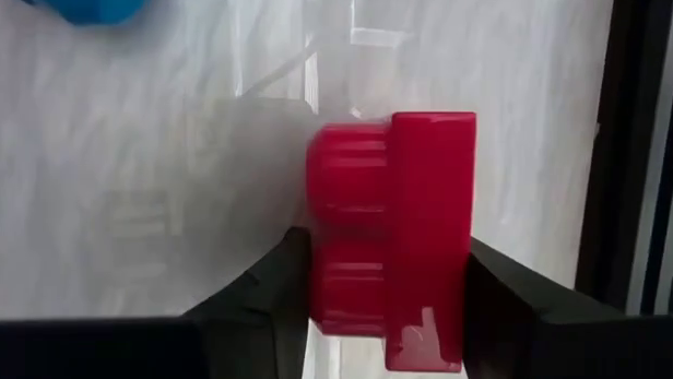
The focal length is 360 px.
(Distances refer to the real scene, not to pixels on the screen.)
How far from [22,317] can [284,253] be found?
80 millimetres

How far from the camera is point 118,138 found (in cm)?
9.7

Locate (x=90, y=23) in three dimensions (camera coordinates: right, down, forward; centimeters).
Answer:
(-6.0, -4.0, 8.4)

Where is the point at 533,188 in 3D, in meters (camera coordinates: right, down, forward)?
(0.071, 0.000, 0.125)

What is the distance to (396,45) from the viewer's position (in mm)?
109

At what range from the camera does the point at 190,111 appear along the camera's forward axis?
0.10m

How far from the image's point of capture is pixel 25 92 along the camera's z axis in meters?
0.09

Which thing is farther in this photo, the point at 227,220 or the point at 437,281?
the point at 227,220

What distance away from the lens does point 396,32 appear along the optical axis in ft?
0.35

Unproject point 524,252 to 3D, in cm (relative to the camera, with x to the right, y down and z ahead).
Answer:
(6.9, 2.3, 12.8)

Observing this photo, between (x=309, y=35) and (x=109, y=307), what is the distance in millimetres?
99

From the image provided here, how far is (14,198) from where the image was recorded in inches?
3.72

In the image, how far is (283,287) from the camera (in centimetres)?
6.8

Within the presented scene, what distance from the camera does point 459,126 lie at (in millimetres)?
78

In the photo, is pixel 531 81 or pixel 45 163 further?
pixel 531 81

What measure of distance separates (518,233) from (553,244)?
1.6cm

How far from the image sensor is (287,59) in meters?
0.10

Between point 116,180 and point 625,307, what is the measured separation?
169 mm

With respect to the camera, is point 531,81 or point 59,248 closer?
point 59,248

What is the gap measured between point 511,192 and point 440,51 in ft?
0.18
